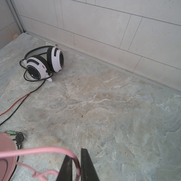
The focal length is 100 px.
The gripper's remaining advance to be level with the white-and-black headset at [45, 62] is 35.9 cm.
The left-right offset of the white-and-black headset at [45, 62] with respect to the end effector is 12.1 cm left.
